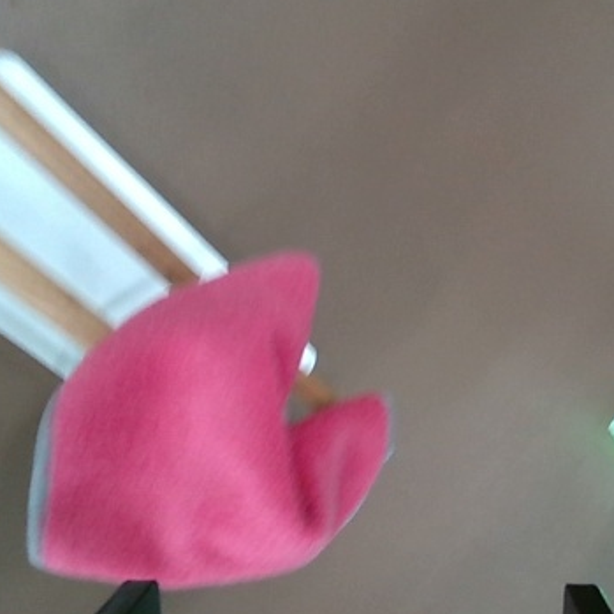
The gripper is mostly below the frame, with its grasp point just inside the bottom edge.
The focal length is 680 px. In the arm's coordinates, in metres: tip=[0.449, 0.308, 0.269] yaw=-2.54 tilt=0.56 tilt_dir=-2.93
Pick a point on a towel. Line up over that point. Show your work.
Towel: pixel (194, 453)
Going straight down, the gripper lands at: (232, 430)
Offset right in the image ≈ -0.014 m
Offset up in the image ≈ -0.008 m
Image right, in the arm's axes = (cos(yaw), sin(yaw)) = (cos(-2.54), sin(-2.54)) = (-0.824, -0.566)
Image up, in the arm's axes = (-sin(yaw), cos(yaw)) = (0.566, -0.824)
Move = offset right × image right + offset up × image up = -0.014 × (-0.824, -0.566) + (-0.008) × (0.566, -0.824) = (0.007, 0.015) m
Target = tip + move = (0.449, 0.308) + (0.007, 0.015) = (0.456, 0.323) m
Length of the move = √(0.007² + 0.015²) = 0.017 m
Lined up already (within 0.02 m)? 0.017 < 0.02, so yes
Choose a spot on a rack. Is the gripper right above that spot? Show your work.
Rack: pixel (23, 208)
Going straight down, the gripper lands at: (232, 430)
Offset right in the image ≈ -0.053 m
Offset up in the image ≈ 0.074 m
Image right, in the arm's axes = (cos(yaw), sin(yaw)) = (cos(-2.54), sin(-2.54)) = (-0.824, -0.566)
Image up, in the arm's axes = (-sin(yaw), cos(yaw)) = (0.566, -0.824)
Move = offset right × image right + offset up × image up = -0.053 × (-0.824, -0.566) + 0.074 × (0.566, -0.824) = (0.086, -0.031) m
Target = tip + move = (0.449, 0.308) + (0.086, -0.031) = (0.535, 0.277) m
Length of the move = √(0.086² + (-0.031)²) = 0.091 m
Lined up (within 0.02 m)? 0.091 ≥ 0.02, so no
